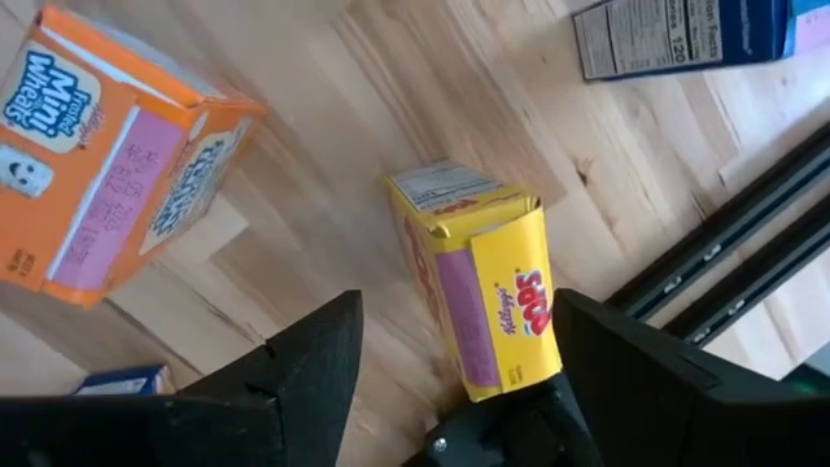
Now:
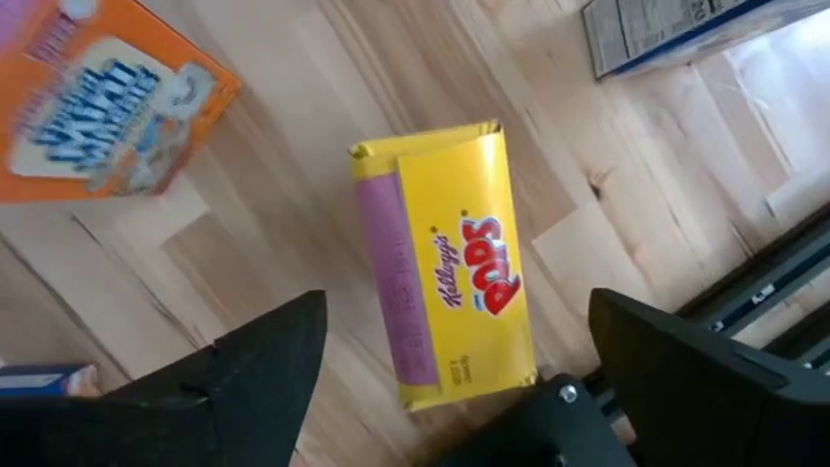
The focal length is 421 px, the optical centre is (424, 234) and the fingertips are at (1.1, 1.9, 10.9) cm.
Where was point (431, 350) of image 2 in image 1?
[495, 364]
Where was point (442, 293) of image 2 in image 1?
[503, 326]
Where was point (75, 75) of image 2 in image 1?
[183, 173]
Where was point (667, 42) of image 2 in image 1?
[651, 70]
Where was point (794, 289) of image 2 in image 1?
[737, 246]
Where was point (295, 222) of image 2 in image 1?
[327, 228]
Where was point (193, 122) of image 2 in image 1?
[233, 156]
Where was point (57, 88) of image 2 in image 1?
[173, 188]
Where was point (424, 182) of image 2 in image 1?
[489, 253]
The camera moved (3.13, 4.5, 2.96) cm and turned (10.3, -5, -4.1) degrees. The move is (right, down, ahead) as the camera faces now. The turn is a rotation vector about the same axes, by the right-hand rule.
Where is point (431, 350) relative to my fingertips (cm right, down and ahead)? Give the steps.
In image 1: (495, 364)
Lens distortion: small
Without the rotation = (495, 364) rotated by (-10.3, 5, 4.1) degrees = (527, 463)
Parallax in y = 463 − 350 = 113 px
Pixels from centre = 463 − 234 = 229 px
Depth = (focal length × move down − pixels from centre × move ahead) / parallax = (421 × 4.5 − 229 × 2.96) / 113 = (1894.5 − 677.84) / 113 = 1216.66 / 113 = 10.8 cm
Right of the camera = (x − centre x) × depth / focal length = (431 − 424) × 10.8 / 421 = 0.2 cm
Down from the camera = (y − centre y) × depth / focal length = (350 − 234) × 10.8 / 421 = 3.0 cm
Offset = (right, down, depth) − fingertips = (0.2, 3.0, 10.8) − (1.1, 1.9, 10.9) = (-0.9, 1.1, -0.1) cm
Between the fingers? yes
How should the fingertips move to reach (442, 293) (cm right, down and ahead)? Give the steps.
In image 1: (503, 326)
Lens distortion: small
Without the rotation = (503, 326) rotated by (-10.3, 5, 4.1) degrees = (538, 420)
Parallax in y = 420 − 293 = 127 px
Pixels from centre = 420 − 234 = 186 px
Depth = (focal length × move down − pixels from centre × move ahead) / parallax = (421 × 4.5 − 186 × 2.96) / 127 = (1894.5 − 550.56) / 127 = 1343.94 / 127 = 10.6 cm
Right of the camera = (x − centre x) × depth / focal length = (442 − 424) × 10.6 / 421 = 0.5 cm
Down from the camera = (y − centre y) × depth / focal length = (293 − 234) × 10.6 / 421 = 1.5 cm
Offset = (right, down, depth) − fingertips = (0.5, 1.5, 10.6) − (1.1, 1.9, 10.9) = (-0.6, -0.4, -0.3) cm
Between the fingers? yes
